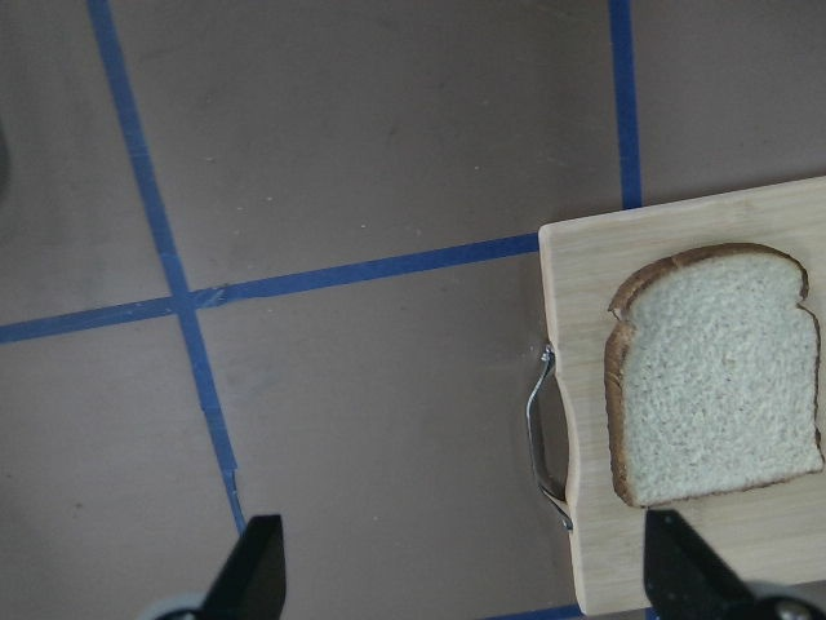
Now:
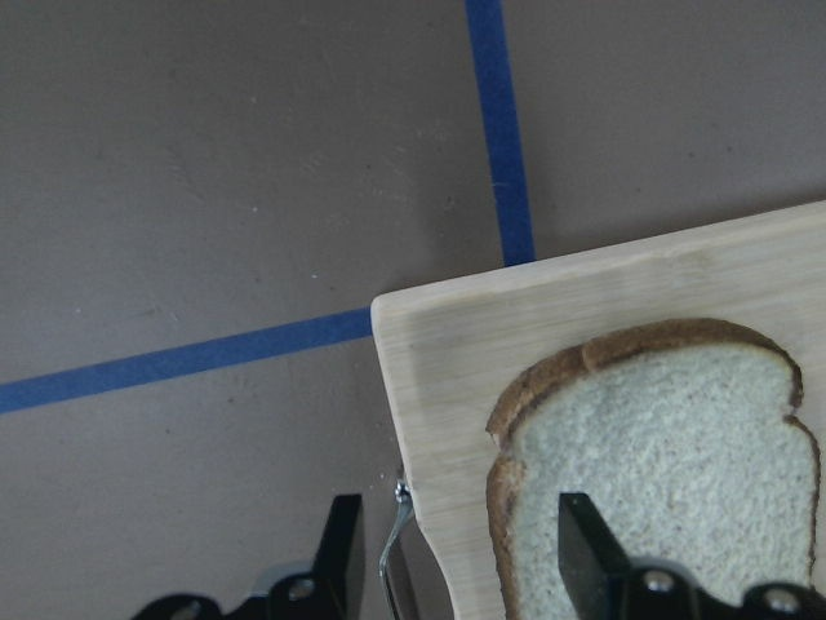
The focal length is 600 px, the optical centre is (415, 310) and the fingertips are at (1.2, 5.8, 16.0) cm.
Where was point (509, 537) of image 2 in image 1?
[621, 376]
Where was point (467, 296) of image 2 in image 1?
[604, 222]
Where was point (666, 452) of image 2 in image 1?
[722, 324]
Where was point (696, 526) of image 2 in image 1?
[740, 378]
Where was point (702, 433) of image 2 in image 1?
[745, 312]
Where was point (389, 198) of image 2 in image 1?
[556, 164]
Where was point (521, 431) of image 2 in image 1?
[635, 304]
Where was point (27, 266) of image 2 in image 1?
[340, 197]
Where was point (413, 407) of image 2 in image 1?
[564, 293]
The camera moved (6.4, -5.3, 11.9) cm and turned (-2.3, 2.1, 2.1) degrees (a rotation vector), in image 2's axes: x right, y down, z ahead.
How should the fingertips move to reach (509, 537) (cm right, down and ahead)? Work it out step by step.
Match in image 1: (621, 376)
Lens distortion: small
With the camera's turn undone = (621, 376) rotated by (2.3, -2.1, -2.1) degrees = (598, 344)
Parallax in y = 344 - 537 = -193 px
Pixels from centre = 344 - 310 = 34 px
Depth = (focal length * move down - pixels from centre * move ahead) / parallax = (600 * (-5.3) - 34 * 11.9) / (-193) = (-3180 - 404.6) / (-193) = -3584.6 / (-193) = 18.6 cm
Right of the camera = (x - centre x) * depth / focal length = (509 - 415) * 18.6 / 600 = 2.9 cm
Down from the camera = (y - centre y) * depth / focal length = (537 - 310) * 18.6 / 600 = 7.0 cm
Offset = (right, down, depth) - fingertips = (2.9, 7.0, 18.6) - (1.2, 5.8, 16.0) = (1.7, 1.2, 2.6) cm
Between the fingers? no
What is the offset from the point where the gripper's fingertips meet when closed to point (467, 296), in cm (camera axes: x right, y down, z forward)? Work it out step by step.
Match in image 1: (604, 222)
Lens distortion: small
With the camera's turn undone = (604, 222) rotated by (2.3, -2.1, -2.1) degrees = (578, 192)
Parallax in x = 578 - 467 = 111 px
Pixels from centre = 578 - 415 = 163 px
Depth = (focal length * move right - pixels from centre * move ahead) / parallax = (600 * 6.4 - 163 * 11.9) / 111 = (3840 - 1939.7) / 111 = 1900.3 / 111 = 17.1 cm
Right of the camera = (x - centre x) * depth / focal length = (467 - 415) * 17.1 / 600 = 1.5 cm
Down from the camera = (y - centre y) * depth / focal length = (296 - 310) * 17.1 / 600 = -0.4 cm
Offset = (right, down, depth) - fingertips = (1.5, -0.4, 17.1) - (1.2, 5.8, 16.0) = (0.3, -6.2, 1.1) cm
Between the fingers? no
